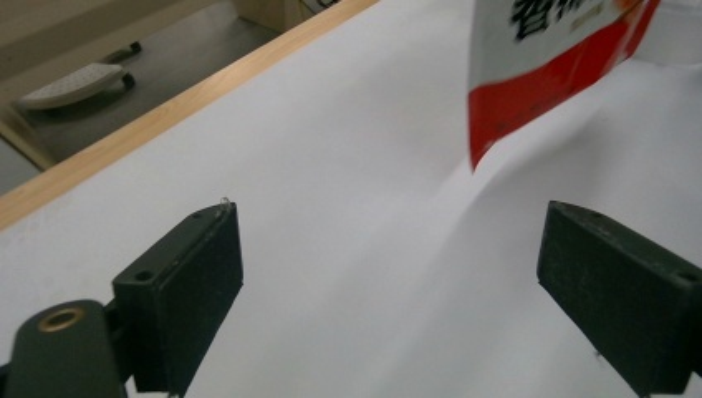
Let me know the depth of the point at column 620, row 232. Tell me briefly. Answer: Around 7.7 cm.
Which has the larger distance to the camera, the point at column 303, row 307 or the point at column 572, row 271? Tell me briefly. Answer: The point at column 303, row 307, it's more distant.
More than 26 cm between the camera and the point at column 207, row 113? Answer yes or no. Answer: yes
In terms of depth, which comes first from the camera: the point at column 143, row 110 or the point at column 202, row 254? Tell me briefly. Answer: Pretty sure it's the point at column 202, row 254.
I want to know how far the point at column 379, row 199 is from the camera. Tell me briefly. Answer: Estimated at 28.1 cm.
How far off is the point at column 303, row 307 from the point at column 572, row 271? Tell me briefly. Answer: Straight line: 17.9 cm.
